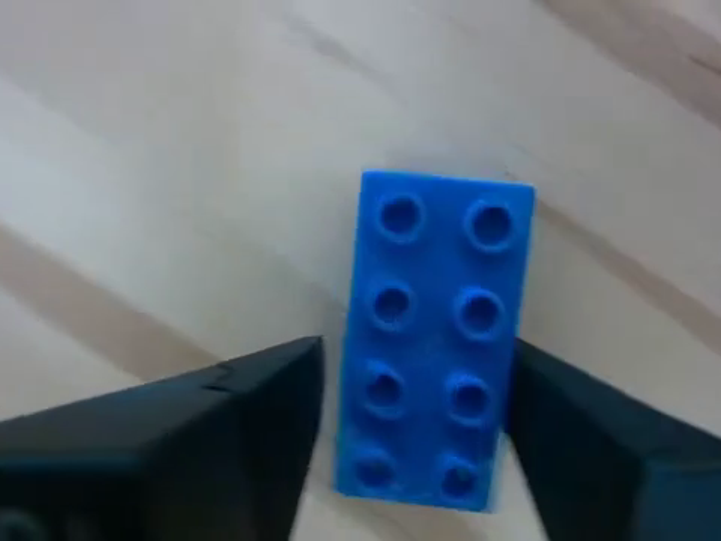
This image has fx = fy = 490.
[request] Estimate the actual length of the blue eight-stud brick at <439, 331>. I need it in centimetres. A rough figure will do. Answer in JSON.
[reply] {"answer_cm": 6}
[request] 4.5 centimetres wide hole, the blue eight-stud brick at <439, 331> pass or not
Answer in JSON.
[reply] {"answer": true}
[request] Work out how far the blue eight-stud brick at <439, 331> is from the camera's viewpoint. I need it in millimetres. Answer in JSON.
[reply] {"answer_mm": 87}
